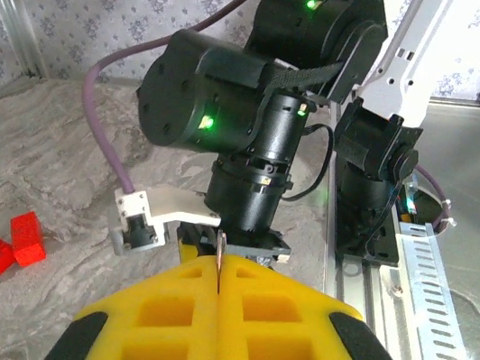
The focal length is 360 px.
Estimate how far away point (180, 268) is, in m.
0.083
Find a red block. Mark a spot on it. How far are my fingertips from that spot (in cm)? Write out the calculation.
Where the fingertips would meet: pixel (216, 277), depth ≈ 9.3 cm
Red block: pixel (25, 228), depth ≈ 43.5 cm
Forward = object depth - fingertip depth = 43.5 - 9.3 = 34.2 cm
Right of the fingertips ≈ -23.2 cm
Down from the fingertips ≈ 7.0 cm
Total distance = sqrt(forward^2 + right^2 + down^2) = sqrt(34.2^2 + (-23.2)^2 + 7.0^2) = 41.9 cm
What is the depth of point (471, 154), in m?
0.550
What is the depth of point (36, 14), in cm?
82.6
